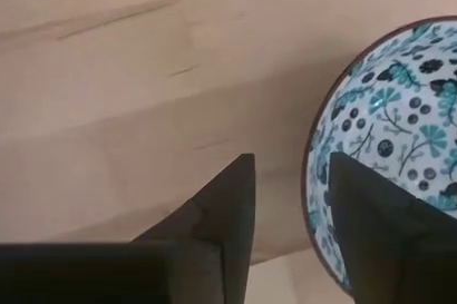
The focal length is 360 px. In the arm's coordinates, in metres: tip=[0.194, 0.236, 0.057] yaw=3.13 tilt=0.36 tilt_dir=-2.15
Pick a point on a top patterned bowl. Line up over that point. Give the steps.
Top patterned bowl: pixel (446, 109)
Spot straight below the gripper: (255, 135)
Offset right in the image ≈ 0.094 m
Offset up in the image ≈ 0.013 m
Image right, in the arm's axes = (cos(yaw), sin(yaw)) = (cos(3.13), sin(3.13)) = (-1.000, 0.012)
Image up, in the arm's axes = (-sin(yaw), cos(yaw)) = (-0.012, -1.000)
Move = offset right · image right + offset up · image up = 0.094 · (-1.000, 0.012) + 0.013 · (-0.012, -1.000) = (-0.094, -0.012) m
Target = tip + move = (0.194, 0.236) + (-0.094, -0.012) = (0.100, 0.224) m
Length of the move = √((-0.094)² + (-0.012)²) = 0.095 m
Lined up to begin with (within 0.02 m)? 0.095 ≥ 0.02, so no
